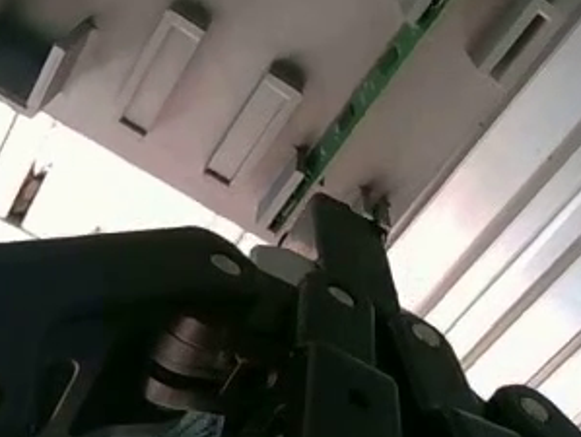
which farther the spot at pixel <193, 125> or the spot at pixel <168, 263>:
the spot at pixel <193, 125>
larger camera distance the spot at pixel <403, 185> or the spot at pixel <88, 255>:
the spot at pixel <403, 185>
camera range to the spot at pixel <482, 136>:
13.9 in
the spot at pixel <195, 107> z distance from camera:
13.5 in
